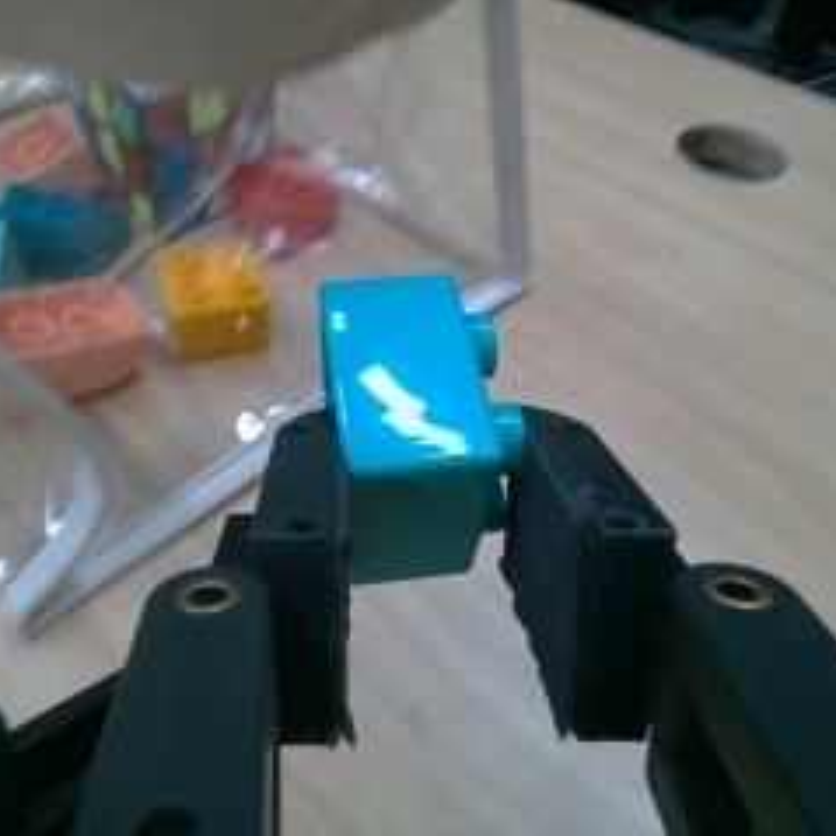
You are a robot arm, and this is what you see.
grip width for the orange block at x=215, y=299 (millimeters):
31
the red block at x=281, y=194 span across (millimeters):
39
dist the orange block at x=215, y=299 to the red block at x=281, y=194 (millimeters):
69
the salmon block at x=71, y=330 / the colour cube at x=152, y=131 distance (millimeters):
79
the red block at x=281, y=194 or the orange block at x=215, y=299 nearer camera:
orange block
